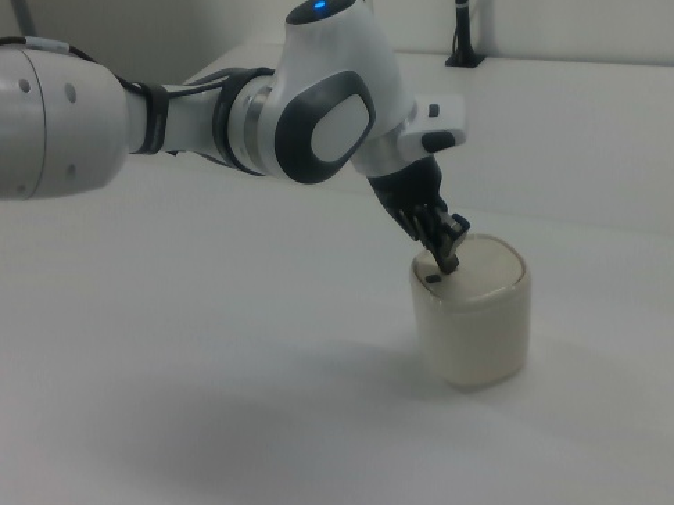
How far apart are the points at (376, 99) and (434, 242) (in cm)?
20.9
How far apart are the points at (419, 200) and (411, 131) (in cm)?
8.9
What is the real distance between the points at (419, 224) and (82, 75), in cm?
42.3
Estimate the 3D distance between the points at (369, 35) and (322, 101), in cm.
8.5
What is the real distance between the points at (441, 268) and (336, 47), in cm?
32.8
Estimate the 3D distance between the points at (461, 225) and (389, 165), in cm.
11.1
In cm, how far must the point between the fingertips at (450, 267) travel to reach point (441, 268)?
1.4
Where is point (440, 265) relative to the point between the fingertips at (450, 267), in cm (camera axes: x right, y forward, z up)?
-1.3, -1.1, 0.2
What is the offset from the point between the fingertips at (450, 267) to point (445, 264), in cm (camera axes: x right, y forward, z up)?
-0.7, -1.6, 0.4
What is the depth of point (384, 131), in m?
0.820
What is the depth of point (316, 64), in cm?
75.1
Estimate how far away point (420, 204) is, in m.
0.883
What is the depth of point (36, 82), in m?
0.580
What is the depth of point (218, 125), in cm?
79.7
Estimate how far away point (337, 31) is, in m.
0.753
